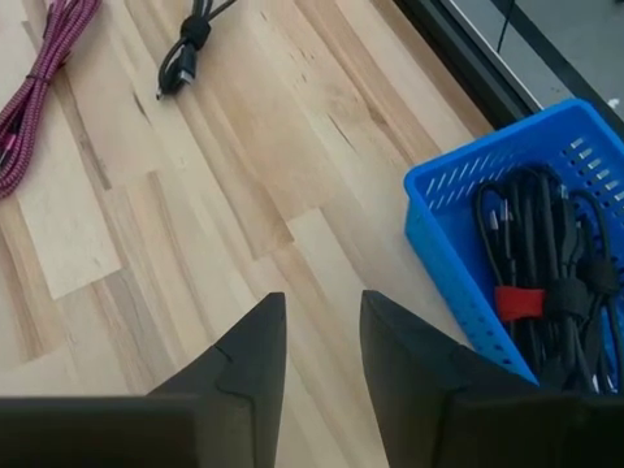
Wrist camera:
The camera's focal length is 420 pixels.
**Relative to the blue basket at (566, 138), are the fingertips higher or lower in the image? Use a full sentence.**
In the image, the fingertips appear lower than the blue basket at (566, 138).

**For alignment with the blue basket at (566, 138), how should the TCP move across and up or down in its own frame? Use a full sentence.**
In the end effector's frame, pointing the fingers straight at the blue basket at (566, 138) calls for a shift of 14.2cm to the right and 2.5cm up.

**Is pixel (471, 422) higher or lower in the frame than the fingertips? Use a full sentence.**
Pixel (471, 422) is lower in the frame.

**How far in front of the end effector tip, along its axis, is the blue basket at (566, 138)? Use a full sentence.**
Moving straight along its axis, the tool tip reaches the level of the blue basket at (566, 138) after 13.8cm.

